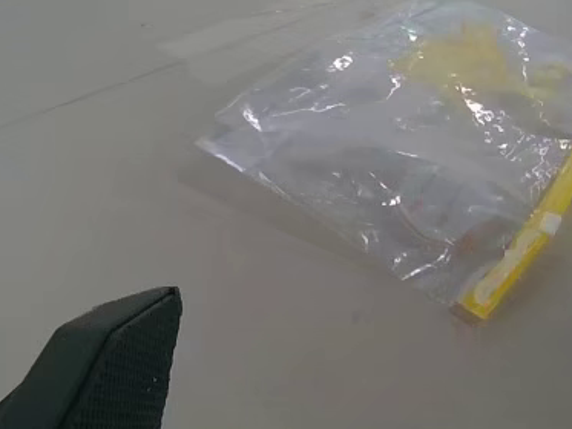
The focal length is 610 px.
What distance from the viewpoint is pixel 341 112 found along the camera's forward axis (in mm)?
307

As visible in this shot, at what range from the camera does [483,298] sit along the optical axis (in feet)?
0.68

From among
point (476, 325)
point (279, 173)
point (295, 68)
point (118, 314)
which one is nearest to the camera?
point (118, 314)

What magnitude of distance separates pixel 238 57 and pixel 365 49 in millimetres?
75

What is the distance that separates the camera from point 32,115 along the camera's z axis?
31.4 cm

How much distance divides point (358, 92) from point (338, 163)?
0.212 ft

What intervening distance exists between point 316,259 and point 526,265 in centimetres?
8.0

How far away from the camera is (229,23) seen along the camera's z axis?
400 millimetres

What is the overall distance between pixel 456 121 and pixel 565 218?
7.9 centimetres

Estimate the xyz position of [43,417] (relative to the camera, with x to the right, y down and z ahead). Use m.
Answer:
(-0.025, 0.021, 0.062)

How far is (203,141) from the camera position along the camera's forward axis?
29.1 centimetres

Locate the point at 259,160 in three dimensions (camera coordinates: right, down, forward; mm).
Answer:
(-12, -24, 278)

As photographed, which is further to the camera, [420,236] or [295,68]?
[295,68]

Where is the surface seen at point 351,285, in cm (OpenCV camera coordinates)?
(2.4, 2.7, 22.1)

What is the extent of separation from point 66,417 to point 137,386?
0.063ft

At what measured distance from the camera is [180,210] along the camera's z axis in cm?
25.5

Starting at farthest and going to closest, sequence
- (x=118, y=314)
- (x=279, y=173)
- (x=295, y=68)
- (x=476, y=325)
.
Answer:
1. (x=295, y=68)
2. (x=279, y=173)
3. (x=476, y=325)
4. (x=118, y=314)

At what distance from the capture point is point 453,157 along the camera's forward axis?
279 mm

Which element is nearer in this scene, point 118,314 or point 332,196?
point 118,314

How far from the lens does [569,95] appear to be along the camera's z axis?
324mm

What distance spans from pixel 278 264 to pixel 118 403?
158mm

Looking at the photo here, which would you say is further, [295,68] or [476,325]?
[295,68]

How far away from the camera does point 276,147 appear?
28.5cm
